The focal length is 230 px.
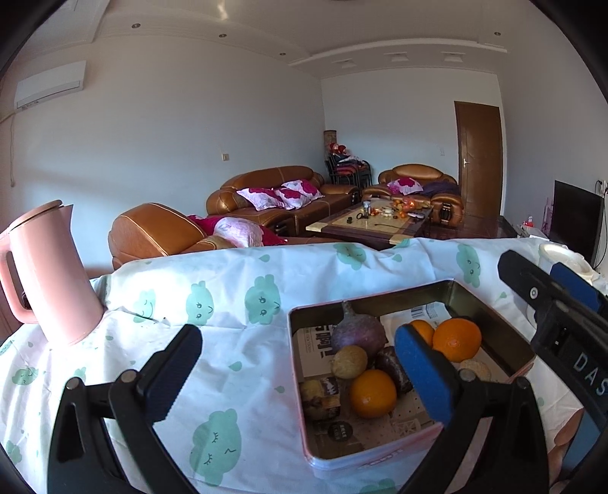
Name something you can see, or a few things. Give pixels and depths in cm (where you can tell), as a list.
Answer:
- pink-sided metal tin [490, 319]: 16.8 cm
- cloud-print tablecloth [213, 300]: 28.9 cm
- purple round root [357, 334]: 18.0 cm
- pink kettle [49, 273]
- small yellowish fruit [348, 361]: 15.9 cm

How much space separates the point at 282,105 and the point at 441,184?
2.814 m

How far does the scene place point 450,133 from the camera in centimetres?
298.9

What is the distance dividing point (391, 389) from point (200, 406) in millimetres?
161

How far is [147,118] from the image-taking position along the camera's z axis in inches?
66.56

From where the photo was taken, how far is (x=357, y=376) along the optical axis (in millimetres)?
158

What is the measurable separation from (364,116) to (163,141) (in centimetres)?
356.9

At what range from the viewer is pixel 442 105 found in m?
2.838

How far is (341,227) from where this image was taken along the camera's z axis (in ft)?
5.492

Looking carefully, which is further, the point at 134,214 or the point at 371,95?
the point at 371,95

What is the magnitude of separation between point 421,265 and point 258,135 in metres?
3.310

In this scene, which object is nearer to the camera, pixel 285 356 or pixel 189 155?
pixel 285 356

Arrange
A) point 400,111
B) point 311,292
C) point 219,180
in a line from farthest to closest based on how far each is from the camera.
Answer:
1. point 400,111
2. point 219,180
3. point 311,292

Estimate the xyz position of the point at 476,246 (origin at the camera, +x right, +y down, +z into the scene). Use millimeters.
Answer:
(263, -20, 268)

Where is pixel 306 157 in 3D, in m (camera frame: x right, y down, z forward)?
(0.170, -1.831, 3.869)

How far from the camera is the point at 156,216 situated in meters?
1.099

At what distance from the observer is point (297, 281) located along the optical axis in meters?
0.279

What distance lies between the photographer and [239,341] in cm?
24.0
